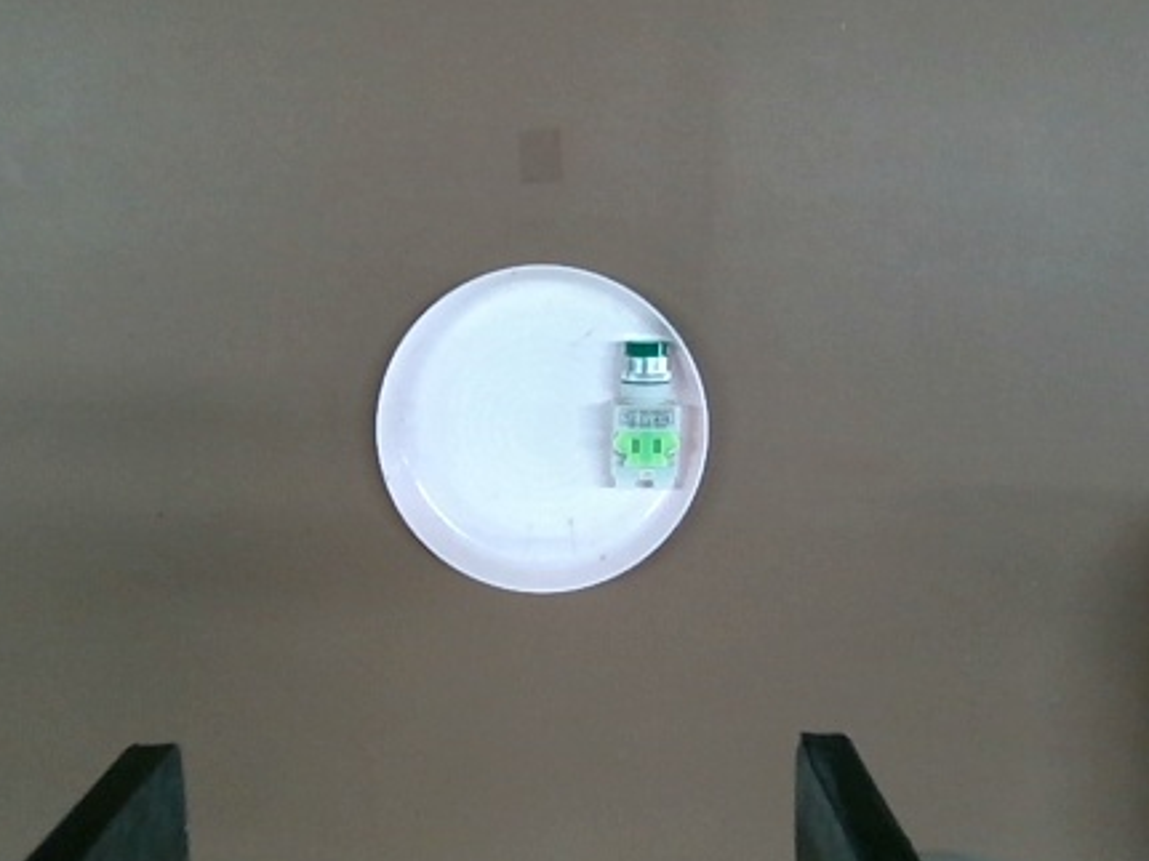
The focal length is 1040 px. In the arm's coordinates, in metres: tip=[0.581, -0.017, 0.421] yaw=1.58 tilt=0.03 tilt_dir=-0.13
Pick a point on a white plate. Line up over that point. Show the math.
White plate: at (505, 377)
Where the gripper would land: (548, 393)
Error right in the picture ≈ -0.024 m
Error up in the picture ≈ 0.009 m
Picture right, in the arm's axes = (cos(yaw), sin(yaw)) = (cos(1.58), sin(1.58)) = (-0.009, 1.000)
Picture up, in the arm's axes = (-sin(yaw), cos(yaw)) = (-1.000, -0.009)
Move = error right × picture right + error up × picture up = -0.024 × (-0.009, 1.000) + 0.009 × (-1.000, -0.009) = (-0.009, -0.024) m
Goal = tip + move = (0.581, -0.017) + (-0.009, -0.024) = (0.572, -0.041) m
Distance to move = √((-0.009)² + (-0.024)²) = 0.026 m
Lined up before moving (within 0.02 m)? 0.026 ≥ 0.02, so no
